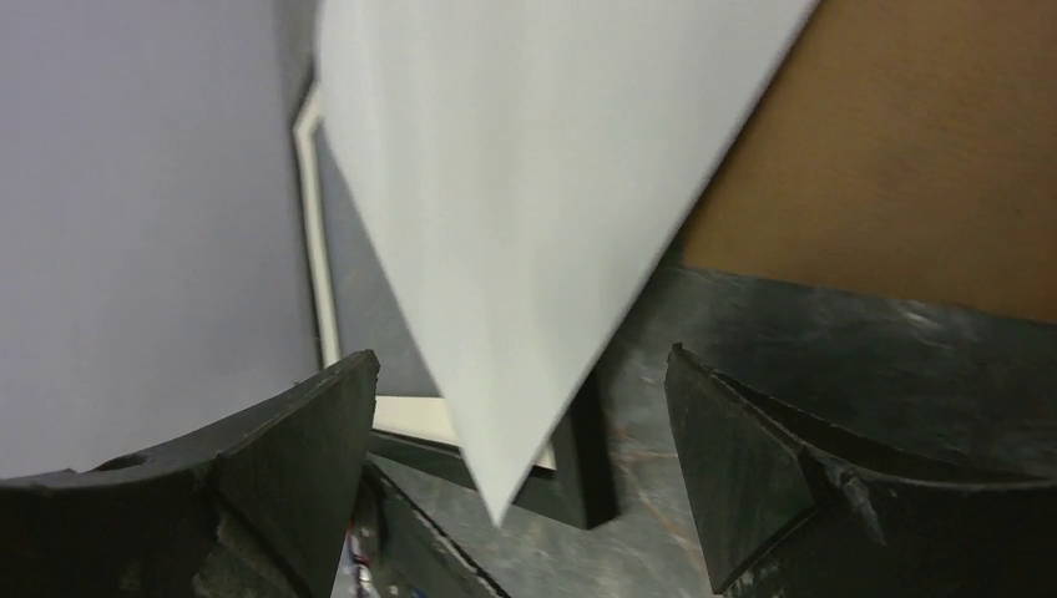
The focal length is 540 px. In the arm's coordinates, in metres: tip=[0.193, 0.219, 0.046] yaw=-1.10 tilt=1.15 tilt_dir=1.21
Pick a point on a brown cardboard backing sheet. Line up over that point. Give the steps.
Brown cardboard backing sheet: pixel (883, 189)
Where the gripper would land: (639, 341)
Gap right in the picture ≈ 0.069 m
Gap up in the picture ≈ 0.046 m
Picture right, in the arm's axes = (cos(yaw), sin(yaw)) = (cos(-1.10), sin(-1.10)) = (0.454, -0.891)
Picture up, in the arm's axes = (-sin(yaw), cos(yaw)) = (0.891, 0.454)
Move = gap right * picture right + gap up * picture up = 0.069 * (0.454, -0.891) + 0.046 * (0.891, 0.454) = (0.072, -0.041) m
New position = tip + move = (0.193, 0.219) + (0.072, -0.041) = (0.265, 0.178) m
Distance to move = sqrt(0.072^2 + (-0.041)^2) = 0.083 m
Lined up to begin with (within 0.02 m)? 0.083 >= 0.02, so no
